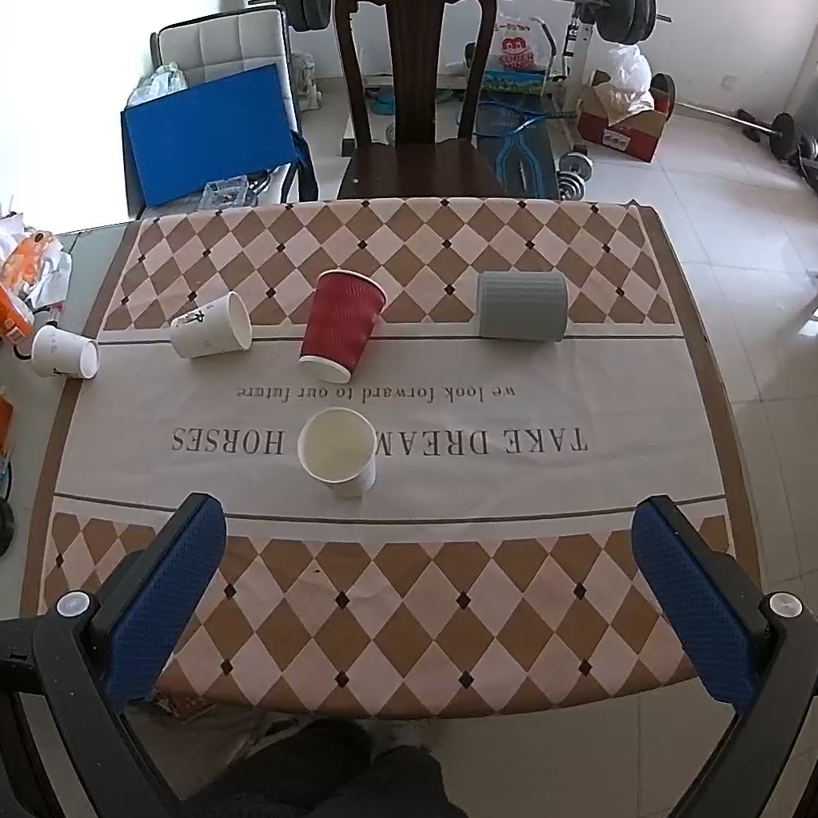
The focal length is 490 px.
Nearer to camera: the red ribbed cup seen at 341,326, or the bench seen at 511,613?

the bench

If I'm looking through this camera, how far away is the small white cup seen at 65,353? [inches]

around 21.1 inches

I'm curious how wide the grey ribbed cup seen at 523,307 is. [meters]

around 0.106 meters

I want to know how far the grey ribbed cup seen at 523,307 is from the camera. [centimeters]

around 55.8 centimeters

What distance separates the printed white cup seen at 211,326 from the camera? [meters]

around 0.553 meters

